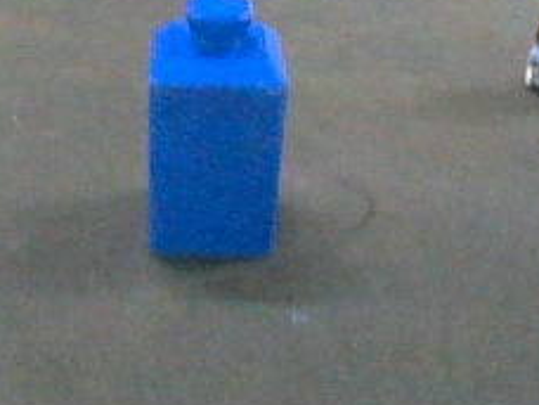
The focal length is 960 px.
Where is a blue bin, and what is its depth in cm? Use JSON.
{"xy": [216, 60], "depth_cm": 33.1}
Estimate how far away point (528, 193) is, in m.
0.406
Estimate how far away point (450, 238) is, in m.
0.376
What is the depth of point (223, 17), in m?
0.326
